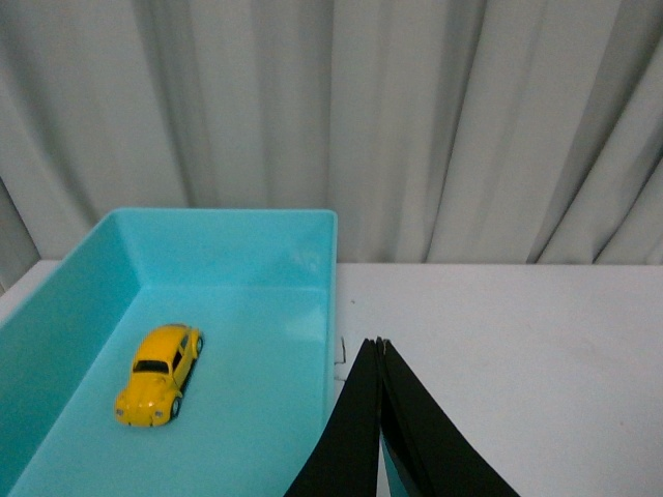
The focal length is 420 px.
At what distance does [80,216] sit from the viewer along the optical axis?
1.602 feet

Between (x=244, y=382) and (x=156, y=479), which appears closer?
(x=156, y=479)

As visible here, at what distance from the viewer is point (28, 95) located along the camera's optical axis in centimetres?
40.1

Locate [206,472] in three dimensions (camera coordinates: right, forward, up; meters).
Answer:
(-0.092, 0.305, -0.162)

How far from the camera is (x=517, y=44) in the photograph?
36.4 cm

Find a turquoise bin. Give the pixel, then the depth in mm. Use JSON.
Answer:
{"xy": [312, 249], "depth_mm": 451}

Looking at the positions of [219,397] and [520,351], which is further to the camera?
[520,351]

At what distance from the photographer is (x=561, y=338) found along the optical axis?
436 mm

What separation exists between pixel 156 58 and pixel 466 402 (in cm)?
42.4

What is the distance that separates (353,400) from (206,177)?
0.43 meters

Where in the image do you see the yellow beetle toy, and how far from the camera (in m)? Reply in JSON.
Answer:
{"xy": [157, 372], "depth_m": 0.339}

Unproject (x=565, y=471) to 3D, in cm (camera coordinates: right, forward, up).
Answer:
(18.3, 32.0, -17.0)

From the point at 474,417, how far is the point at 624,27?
376mm

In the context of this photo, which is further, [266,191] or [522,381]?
[266,191]

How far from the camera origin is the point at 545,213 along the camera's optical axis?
486 millimetres

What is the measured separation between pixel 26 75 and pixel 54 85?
0.078 ft

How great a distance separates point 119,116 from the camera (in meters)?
0.41

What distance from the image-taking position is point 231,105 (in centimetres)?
40.5

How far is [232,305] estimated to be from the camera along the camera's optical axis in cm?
45.9
